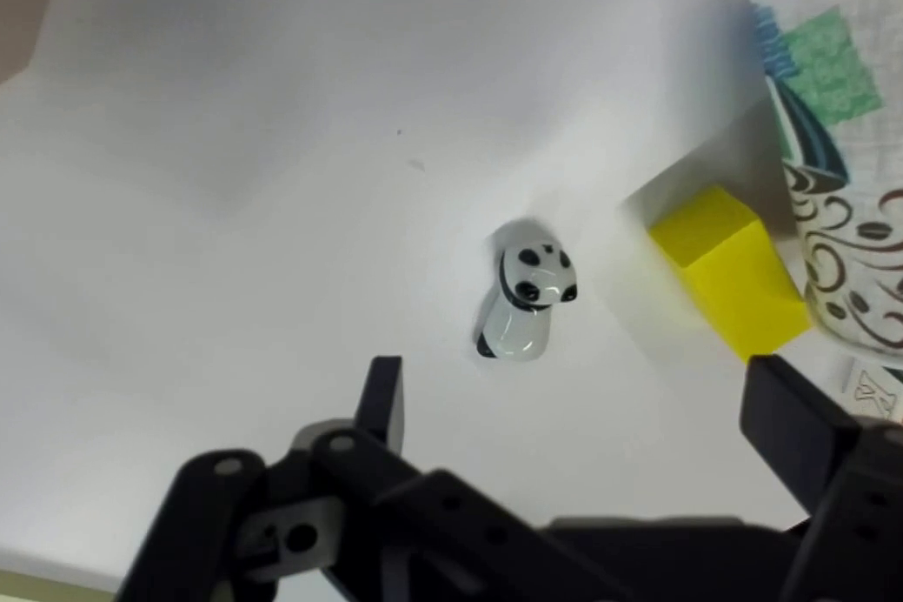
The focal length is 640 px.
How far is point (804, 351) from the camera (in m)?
0.299
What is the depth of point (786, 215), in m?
0.247
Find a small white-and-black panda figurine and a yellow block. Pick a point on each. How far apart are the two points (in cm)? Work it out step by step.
Small white-and-black panda figurine: at (535, 265), depth ≈ 21.9 cm
Yellow block: at (713, 239), depth ≈ 21.7 cm
Offset in the image plane ≈ 6.1 cm
Depth offset = 21.9 − 21.7 = 0.2 cm
Total distance = √(offset in the image plane² + depth offset²) = √(6.1² + 0.2²) = 6.1 cm
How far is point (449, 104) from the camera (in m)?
0.199
